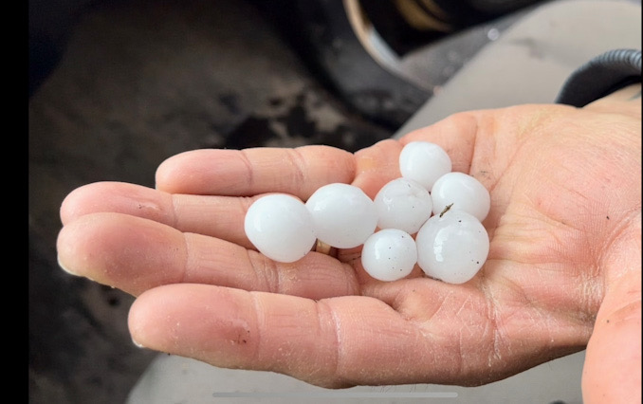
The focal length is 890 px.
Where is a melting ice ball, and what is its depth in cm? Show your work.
Pixel: (452, 247)
Edge pixels: (419, 266), (485, 229)
Size in pixels = √((485 − 419)² + (266 − 229)²) = 76 px
Real size ≈ 2.0 cm
Distance = focal length × real size / size in pixels = 890 × 2.0 / 76 = 23.4 cm
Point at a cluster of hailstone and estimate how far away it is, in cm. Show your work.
Pixel: (385, 221)
Edge pixels: (245, 227), (486, 215)
Size in pixels = √((486 − 245)² + (227 − 215)²) = 241 px
Real size ≈ 6.4 cm
Distance = focal length × real size / size in pixels = 890 × 6.4 / 241 = 23.6 cm
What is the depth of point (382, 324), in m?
0.217
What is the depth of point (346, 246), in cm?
24.3
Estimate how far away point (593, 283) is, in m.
0.226
